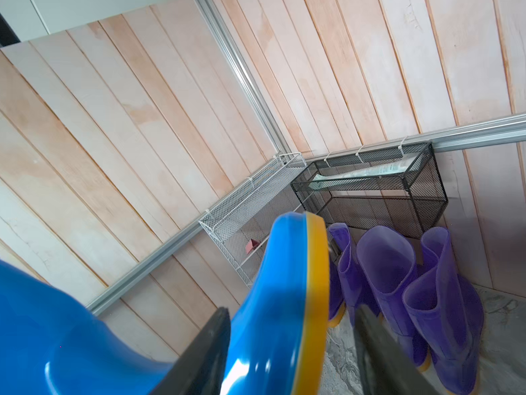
Side offset from my fingertips to the purple rain boot at (442,300), in cm?
20.7 centimeters right to line up with the purple rain boot at (442,300).
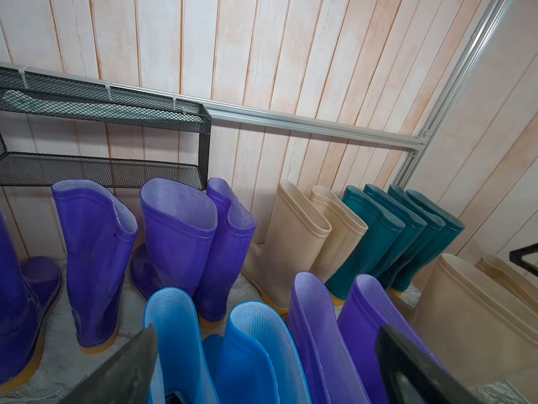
Side offset from my fingertips to the beige boot at (298,229), in cm?
5.9 centimeters right to line up with the beige boot at (298,229).
